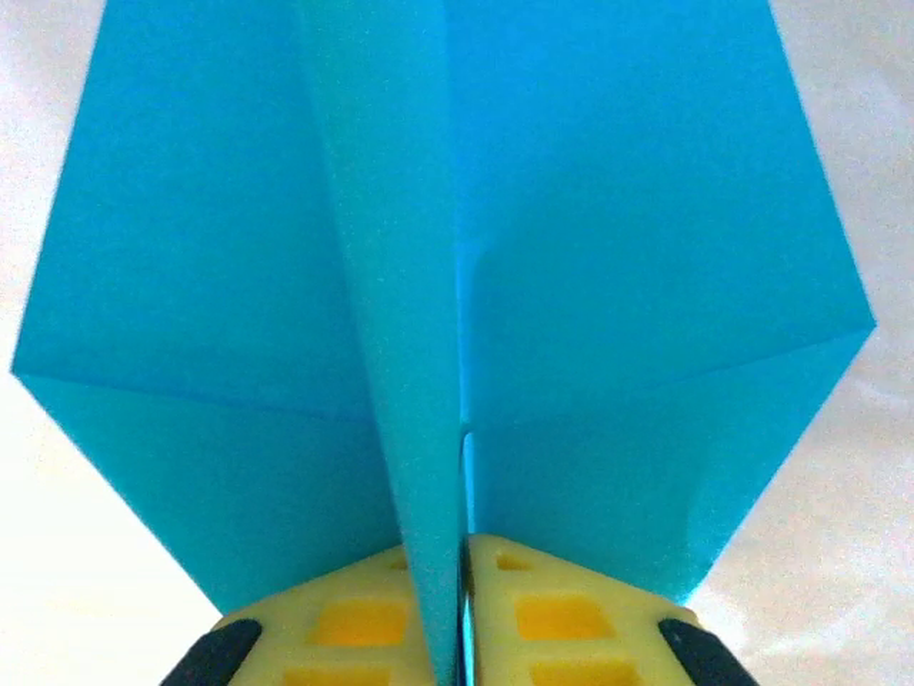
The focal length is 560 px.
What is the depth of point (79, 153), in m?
0.084
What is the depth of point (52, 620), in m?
0.105
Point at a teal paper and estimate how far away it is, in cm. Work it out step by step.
Pixel: (259, 320)
Endpoints: (20, 341), (863, 341)
Apparent size = 863 − 20 = 843 px
Actual size ≈ 13.2 cm
Distance from the camera = focal length × actual size ÷ apparent size = 560 × 13.2 ÷ 843 = 8.8 cm
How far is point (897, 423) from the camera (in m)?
0.088
